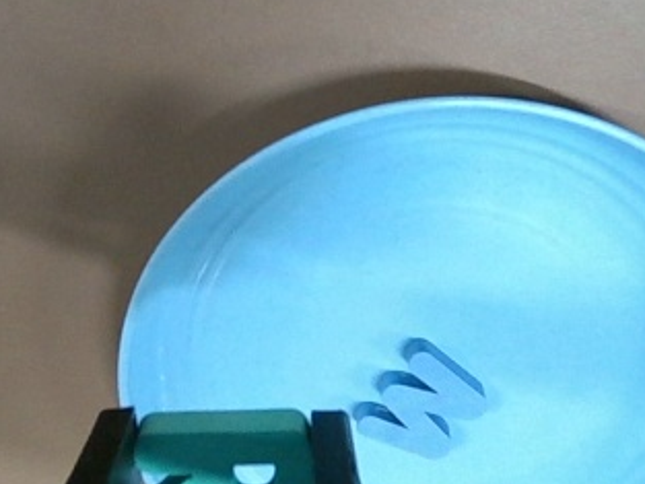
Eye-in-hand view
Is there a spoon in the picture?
No, there is no spoon in view.
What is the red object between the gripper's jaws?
The object between the jaws isn't red; it is a green piece with openings in it, possibly a letter.
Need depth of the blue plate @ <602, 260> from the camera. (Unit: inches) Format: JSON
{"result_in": 9.6}
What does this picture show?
A gripper with black jaws holds a green piece over a round blue plate with a blue letter-shaped piece on it, all on a brown surface.
